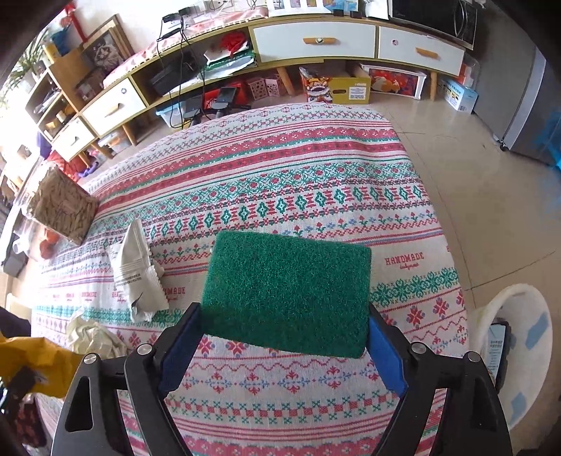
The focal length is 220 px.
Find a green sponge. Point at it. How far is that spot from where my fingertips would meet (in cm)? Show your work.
Where the fingertips would meet: at (283, 306), depth ≈ 12.9 cm
Green sponge: at (288, 291), depth ≈ 10.4 cm
Forward = object depth - fingertip depth = 10.4 - 12.9 = -2.5 cm
Right of the fingertips ≈ 0.2 cm
Down from the fingertips ≈ -1.5 cm
Total distance = sqrt(forward^2 + right^2 + down^2) = sqrt((-2.5)^2 + 0.2^2 + (-1.5)^2) = 2.9 cm
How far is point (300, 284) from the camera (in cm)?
10.5
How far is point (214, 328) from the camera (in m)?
0.101
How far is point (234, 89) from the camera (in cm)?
69.5
